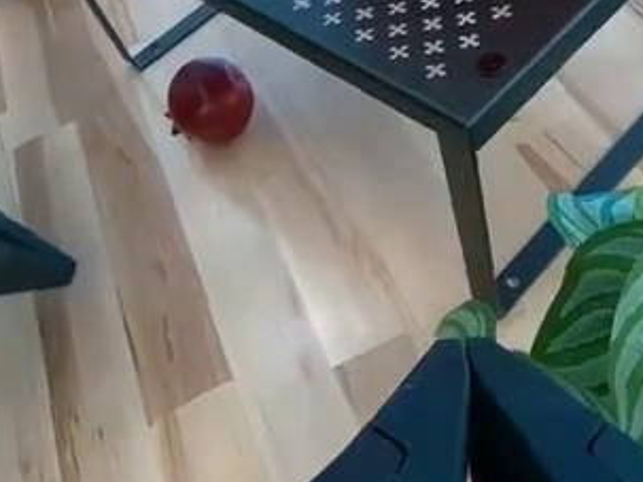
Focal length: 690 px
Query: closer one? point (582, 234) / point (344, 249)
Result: point (582, 234)
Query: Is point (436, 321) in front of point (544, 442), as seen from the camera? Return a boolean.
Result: false
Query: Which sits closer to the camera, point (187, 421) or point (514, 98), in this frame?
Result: point (514, 98)
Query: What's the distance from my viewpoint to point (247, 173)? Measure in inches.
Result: 15.9 inches
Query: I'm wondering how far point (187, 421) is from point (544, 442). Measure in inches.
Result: 11.0 inches
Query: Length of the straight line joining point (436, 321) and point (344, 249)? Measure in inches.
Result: 2.6 inches
